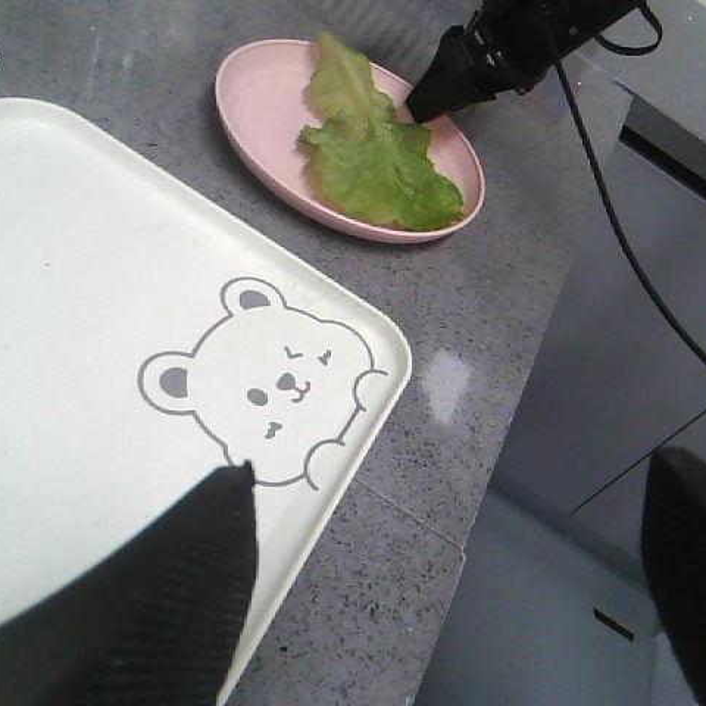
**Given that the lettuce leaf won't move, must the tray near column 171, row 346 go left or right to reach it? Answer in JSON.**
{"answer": "right"}

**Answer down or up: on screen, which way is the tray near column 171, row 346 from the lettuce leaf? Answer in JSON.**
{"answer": "down"}

